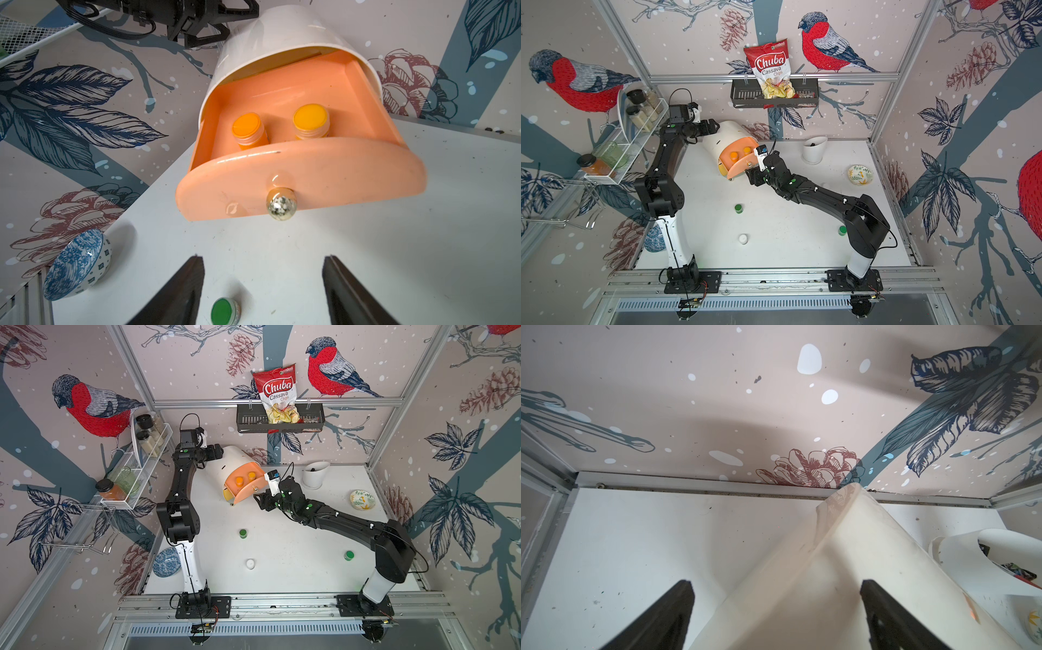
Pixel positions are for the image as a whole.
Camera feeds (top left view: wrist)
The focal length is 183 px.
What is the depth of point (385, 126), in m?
0.153
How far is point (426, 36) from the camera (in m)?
0.325
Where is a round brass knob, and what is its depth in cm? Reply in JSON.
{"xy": [281, 206], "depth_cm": 12.7}
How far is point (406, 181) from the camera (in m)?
0.129
